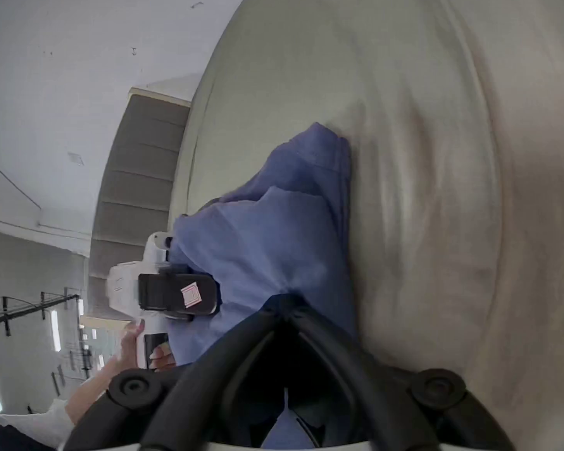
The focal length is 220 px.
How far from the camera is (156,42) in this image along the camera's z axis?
0.65m

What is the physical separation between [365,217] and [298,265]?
0.04 meters

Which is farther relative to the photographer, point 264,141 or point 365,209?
point 264,141

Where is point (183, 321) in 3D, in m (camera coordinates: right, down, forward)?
(-0.092, 0.092, 0.184)

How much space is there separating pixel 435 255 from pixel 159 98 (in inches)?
53.47

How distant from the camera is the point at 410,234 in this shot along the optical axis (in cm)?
7.3

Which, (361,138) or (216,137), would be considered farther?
(216,137)

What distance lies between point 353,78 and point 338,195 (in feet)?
0.22

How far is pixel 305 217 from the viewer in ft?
0.34

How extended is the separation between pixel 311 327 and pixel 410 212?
0.06m

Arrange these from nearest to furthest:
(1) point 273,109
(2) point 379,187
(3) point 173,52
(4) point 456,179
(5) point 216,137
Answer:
(4) point 456,179 < (2) point 379,187 < (1) point 273,109 < (5) point 216,137 < (3) point 173,52

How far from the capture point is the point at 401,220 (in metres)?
0.08

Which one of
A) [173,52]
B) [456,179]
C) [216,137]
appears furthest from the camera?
[173,52]

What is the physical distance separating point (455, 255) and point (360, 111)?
0.260 ft

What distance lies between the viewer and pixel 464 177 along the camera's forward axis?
5.5 cm

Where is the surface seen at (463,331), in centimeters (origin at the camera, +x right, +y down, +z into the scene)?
(5.8, 3.6, 5.0)

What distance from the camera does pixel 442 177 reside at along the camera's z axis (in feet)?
0.21

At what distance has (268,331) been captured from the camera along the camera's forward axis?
0.08 m

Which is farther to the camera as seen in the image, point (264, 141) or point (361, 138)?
point (264, 141)

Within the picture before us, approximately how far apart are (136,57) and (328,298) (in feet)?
4.17

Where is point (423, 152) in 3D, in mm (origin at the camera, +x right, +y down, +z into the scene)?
(53, -27, 69)

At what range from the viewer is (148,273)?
0.597ft

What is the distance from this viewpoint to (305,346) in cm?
7.6
